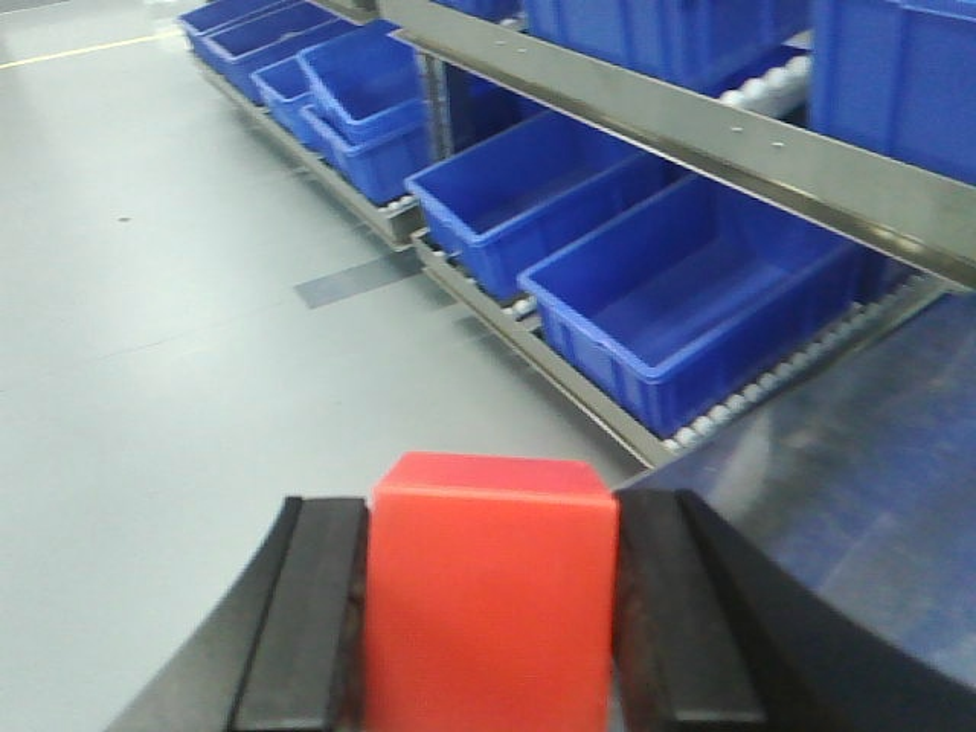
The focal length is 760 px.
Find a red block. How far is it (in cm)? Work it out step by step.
Pixel: (493, 549)
Edges: (368, 591), (611, 601)
Apparent size = √((611 − 368)² + (601 − 591)²) = 243 px
True size ≈ 3.3 cm
Depth = focal length × true size / apparent size = 760 × 3.3 / 243 = 10.3 cm
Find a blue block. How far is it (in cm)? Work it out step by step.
Pixel: (682, 298)
Edges: (642, 204), (758, 374)
Apparent size = √((758 − 642)² + (374 − 204)²) = 206 px
True size ≈ 35.4 cm
Depth = focal length × true size / apparent size = 760 × 35.4 / 206 = 130.6 cm
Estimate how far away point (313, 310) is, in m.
1.833
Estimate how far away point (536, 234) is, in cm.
141.8
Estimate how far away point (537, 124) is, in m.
1.652
